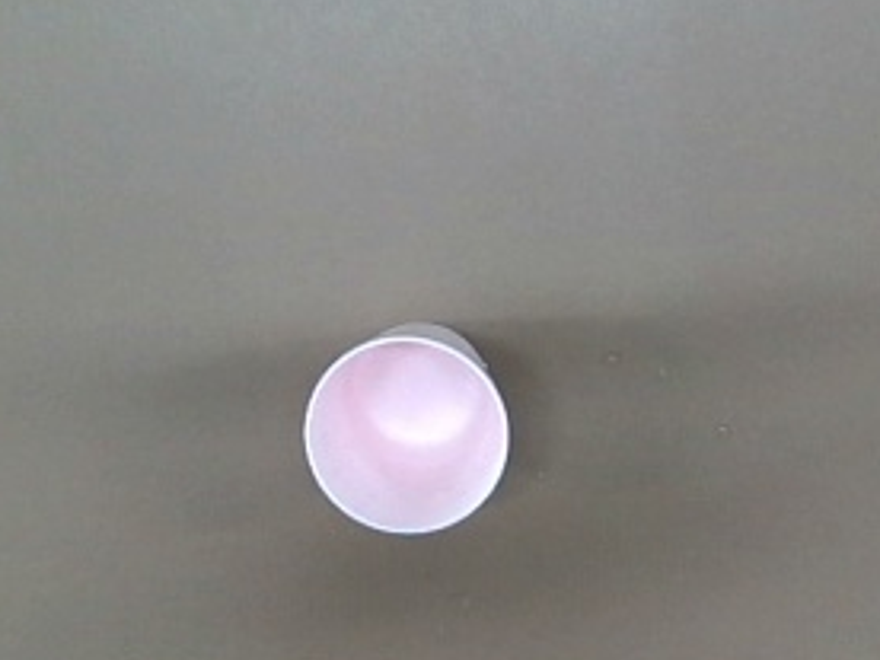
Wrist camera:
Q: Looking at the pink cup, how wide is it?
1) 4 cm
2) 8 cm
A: 2
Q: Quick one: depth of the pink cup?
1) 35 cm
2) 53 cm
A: 2
